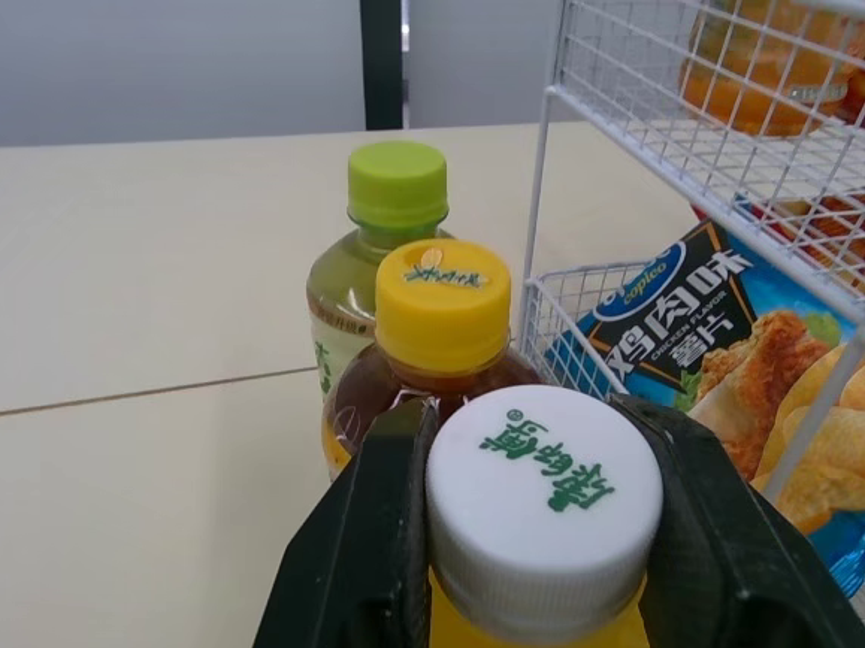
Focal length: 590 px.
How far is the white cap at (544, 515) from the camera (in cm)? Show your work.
True size ≈ 3.6 cm
Edge pixels: (544, 385), (544, 644)
Size in the image = 644 - 385 = 259 px
Distance from the camera = focal length · true size / size in the image = 590 · 3.6 / 259 = 8.2 cm
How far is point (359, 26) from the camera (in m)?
0.704
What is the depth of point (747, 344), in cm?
21.4
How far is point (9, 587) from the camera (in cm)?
22.6
